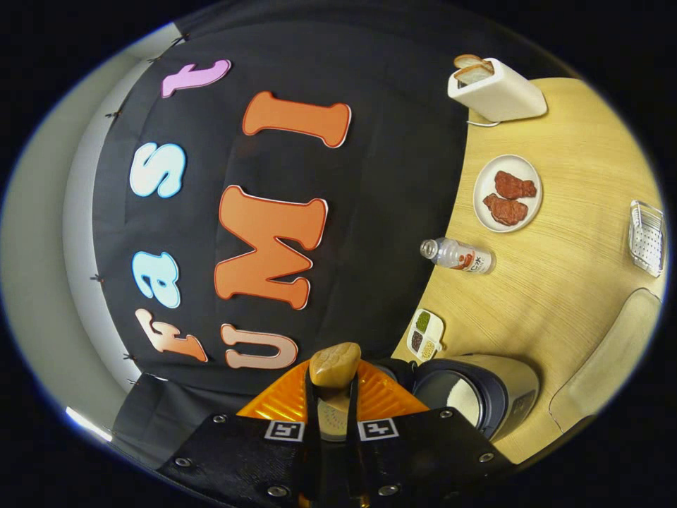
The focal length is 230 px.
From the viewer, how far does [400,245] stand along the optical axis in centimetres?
61.9

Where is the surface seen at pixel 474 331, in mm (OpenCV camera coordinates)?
(329, 206, 442)

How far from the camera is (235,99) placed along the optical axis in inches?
16.18

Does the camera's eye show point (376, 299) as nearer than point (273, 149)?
No

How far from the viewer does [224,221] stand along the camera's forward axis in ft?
1.709

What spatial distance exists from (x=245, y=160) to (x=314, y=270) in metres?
0.375

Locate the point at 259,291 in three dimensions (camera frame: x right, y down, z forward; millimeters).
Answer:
(-223, 118, 605)

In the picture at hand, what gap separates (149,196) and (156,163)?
0.365 feet

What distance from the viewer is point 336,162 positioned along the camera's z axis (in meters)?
0.517

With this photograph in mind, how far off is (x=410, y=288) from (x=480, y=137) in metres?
0.568

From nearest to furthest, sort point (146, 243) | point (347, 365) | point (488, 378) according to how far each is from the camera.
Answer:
point (347, 365), point (488, 378), point (146, 243)

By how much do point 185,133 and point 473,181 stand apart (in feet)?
2.635

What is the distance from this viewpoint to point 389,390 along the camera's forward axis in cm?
9.4

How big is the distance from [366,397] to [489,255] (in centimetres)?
46.3

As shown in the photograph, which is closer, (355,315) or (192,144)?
(192,144)

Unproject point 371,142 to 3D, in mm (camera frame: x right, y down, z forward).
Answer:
(85, -319, 508)

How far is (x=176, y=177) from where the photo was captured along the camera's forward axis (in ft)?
1.502

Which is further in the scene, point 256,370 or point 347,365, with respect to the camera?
point 256,370

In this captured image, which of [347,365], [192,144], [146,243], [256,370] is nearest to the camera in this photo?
[347,365]

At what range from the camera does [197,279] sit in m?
0.571

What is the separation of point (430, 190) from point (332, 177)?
275 mm

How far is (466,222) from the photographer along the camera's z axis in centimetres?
55.1

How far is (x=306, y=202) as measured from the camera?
539 millimetres
